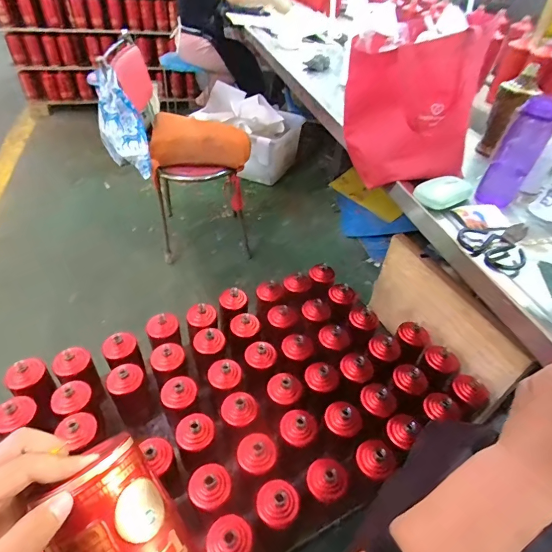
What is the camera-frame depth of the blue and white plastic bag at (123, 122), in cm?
119.0
